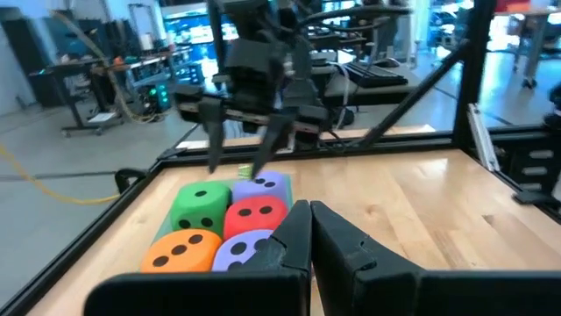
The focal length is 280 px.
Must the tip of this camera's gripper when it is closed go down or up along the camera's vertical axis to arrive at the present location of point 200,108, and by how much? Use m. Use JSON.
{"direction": "up", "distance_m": 0.079}

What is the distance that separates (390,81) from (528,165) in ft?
1.578

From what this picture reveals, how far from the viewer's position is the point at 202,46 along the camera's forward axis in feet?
17.173

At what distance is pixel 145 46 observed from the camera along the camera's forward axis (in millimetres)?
4799

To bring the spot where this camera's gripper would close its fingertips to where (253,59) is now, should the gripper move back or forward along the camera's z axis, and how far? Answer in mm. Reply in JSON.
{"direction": "forward", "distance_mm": 180}

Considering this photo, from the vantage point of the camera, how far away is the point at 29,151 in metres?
3.612

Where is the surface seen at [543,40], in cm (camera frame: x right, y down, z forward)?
(334.8, -154.6, 362.5)

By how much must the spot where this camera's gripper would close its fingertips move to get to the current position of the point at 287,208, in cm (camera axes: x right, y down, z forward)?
(-0.4, 4.5, 27.8)

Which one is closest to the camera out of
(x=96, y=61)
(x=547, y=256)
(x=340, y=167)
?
(x=547, y=256)

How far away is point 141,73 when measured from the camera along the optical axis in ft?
15.679

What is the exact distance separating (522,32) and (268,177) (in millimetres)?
5321

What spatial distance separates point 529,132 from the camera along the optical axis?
64.6cm

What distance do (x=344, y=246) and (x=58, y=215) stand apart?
2.788 metres

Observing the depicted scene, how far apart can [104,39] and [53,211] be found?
3302 millimetres

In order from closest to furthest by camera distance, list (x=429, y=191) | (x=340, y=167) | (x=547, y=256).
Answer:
(x=547, y=256) → (x=429, y=191) → (x=340, y=167)

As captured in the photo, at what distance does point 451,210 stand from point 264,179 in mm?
309

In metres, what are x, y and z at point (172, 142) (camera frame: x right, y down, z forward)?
(-1.342, -0.224, 3.441)

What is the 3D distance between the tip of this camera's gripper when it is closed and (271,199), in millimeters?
283

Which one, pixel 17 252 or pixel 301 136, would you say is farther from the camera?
pixel 17 252

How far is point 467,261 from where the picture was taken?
14.36 inches

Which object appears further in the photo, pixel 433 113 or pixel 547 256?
pixel 433 113

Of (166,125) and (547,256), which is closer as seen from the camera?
(547,256)

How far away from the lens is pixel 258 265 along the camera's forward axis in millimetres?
61

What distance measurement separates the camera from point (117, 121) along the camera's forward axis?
4.319 meters

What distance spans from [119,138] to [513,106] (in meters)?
4.776

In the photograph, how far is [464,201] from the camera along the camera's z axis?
47.8cm

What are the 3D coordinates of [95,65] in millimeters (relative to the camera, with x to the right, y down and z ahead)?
(-2679, -1371, 4034)
